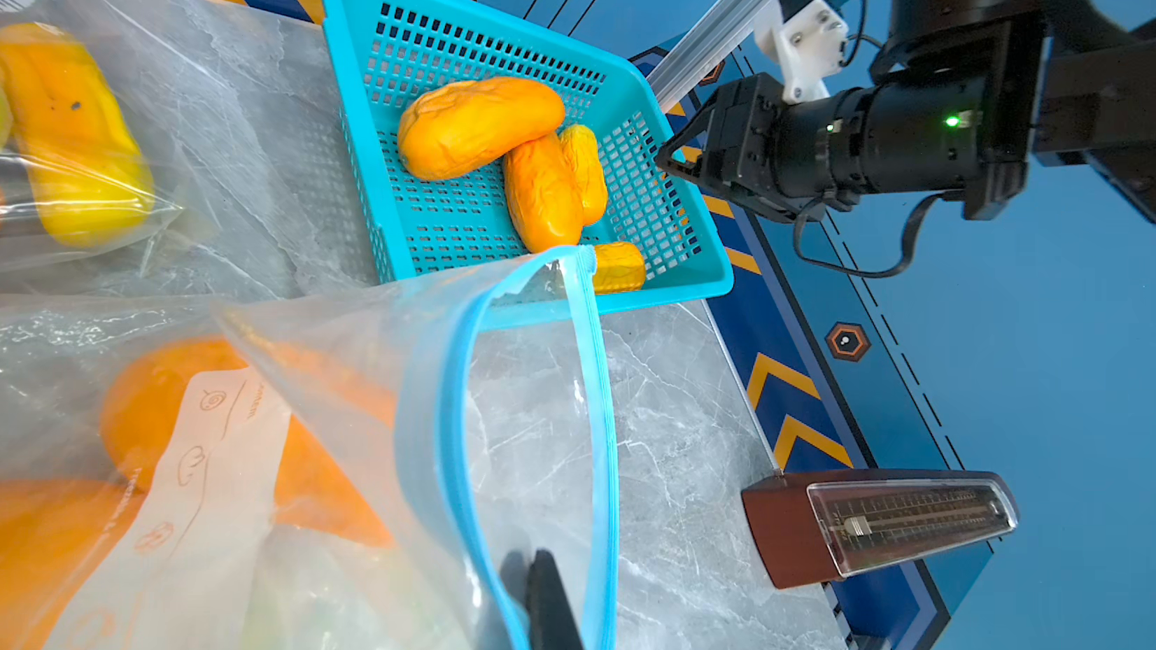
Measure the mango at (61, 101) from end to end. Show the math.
True span ≈ 12.2 cm
Edge pixels: (34, 23), (111, 241)
Span in the image = sqrt((111 - 34)^2 + (241 - 23)^2) = 231 px
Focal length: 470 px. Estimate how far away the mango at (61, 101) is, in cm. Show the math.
Depth = focal length * true span / span in the image = 470 * 12.2 / 231 = 24.8 cm
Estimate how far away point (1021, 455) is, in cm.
46.3
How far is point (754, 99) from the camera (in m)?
0.296
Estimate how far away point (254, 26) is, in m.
0.384
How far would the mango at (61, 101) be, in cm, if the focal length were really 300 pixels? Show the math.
Depth = focal length * true span / span in the image = 300 * 12.2 / 231 = 15.8 cm
